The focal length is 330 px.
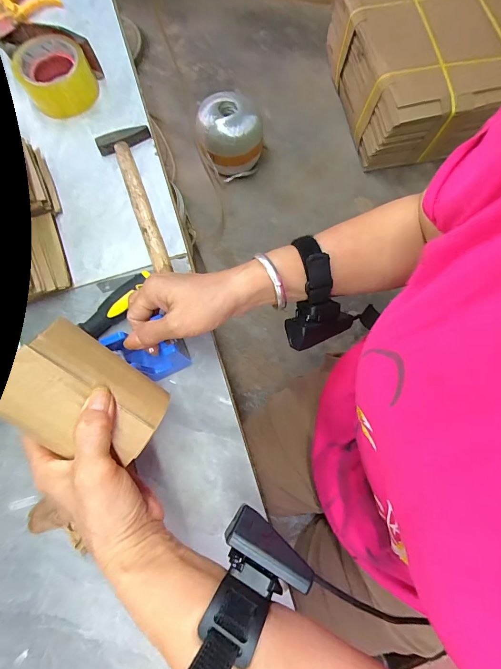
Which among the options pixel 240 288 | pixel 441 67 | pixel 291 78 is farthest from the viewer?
pixel 291 78

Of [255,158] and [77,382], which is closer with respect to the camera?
[77,382]

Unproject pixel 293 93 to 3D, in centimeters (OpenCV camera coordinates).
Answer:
(18.1, -101.0, 136.2)

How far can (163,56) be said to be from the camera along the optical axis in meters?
1.383

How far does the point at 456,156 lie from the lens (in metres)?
0.212

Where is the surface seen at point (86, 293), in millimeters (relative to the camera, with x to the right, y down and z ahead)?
(-211, -53, 428)

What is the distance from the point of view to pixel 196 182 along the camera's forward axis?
1258 millimetres

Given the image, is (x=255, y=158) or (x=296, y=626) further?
(x=255, y=158)

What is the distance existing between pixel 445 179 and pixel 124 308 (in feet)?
1.106

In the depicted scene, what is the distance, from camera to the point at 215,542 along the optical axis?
0.355 meters

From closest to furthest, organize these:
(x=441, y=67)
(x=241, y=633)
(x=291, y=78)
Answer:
(x=241, y=633) → (x=441, y=67) → (x=291, y=78)

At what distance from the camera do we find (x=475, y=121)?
109.9 centimetres

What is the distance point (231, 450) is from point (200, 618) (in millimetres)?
174

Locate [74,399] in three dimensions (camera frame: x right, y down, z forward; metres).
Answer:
(-0.123, 0.045, 0.233)

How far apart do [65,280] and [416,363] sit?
1.343ft

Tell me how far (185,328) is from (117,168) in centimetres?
31.5

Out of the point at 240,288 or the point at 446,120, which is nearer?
the point at 240,288

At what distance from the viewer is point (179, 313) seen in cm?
29.5

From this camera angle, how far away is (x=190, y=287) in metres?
0.297

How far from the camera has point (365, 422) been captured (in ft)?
0.803

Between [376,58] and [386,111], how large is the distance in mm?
295

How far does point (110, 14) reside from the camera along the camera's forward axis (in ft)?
1.739

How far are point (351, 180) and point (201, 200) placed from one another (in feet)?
1.920
